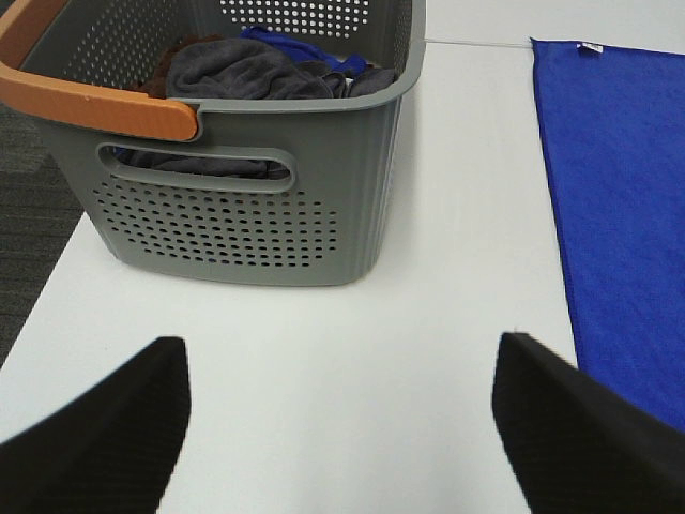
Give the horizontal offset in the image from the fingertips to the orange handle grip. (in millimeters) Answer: Centering the tool tip on the orange handle grip calls for a sideways translation of 126 millimeters left.
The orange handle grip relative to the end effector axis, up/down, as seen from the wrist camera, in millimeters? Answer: The up/down move of the end effector in its own frame that lines it up with the orange handle grip is 34 millimeters up.
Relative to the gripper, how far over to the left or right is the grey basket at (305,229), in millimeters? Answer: Centering the tool tip on the grey basket calls for a sideways translation of 21 millimeters left.
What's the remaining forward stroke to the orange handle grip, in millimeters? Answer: Along the tool axis, the orange handle grip sits beyond the tool tip by 191 millimeters.
